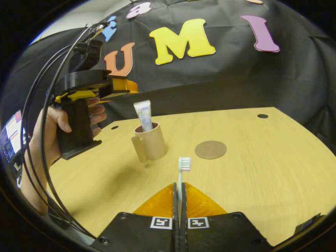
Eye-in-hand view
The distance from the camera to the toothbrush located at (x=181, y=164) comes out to 15 cm.
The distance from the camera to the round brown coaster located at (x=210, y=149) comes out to 33 cm.
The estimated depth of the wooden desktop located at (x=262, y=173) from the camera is 19 cm.
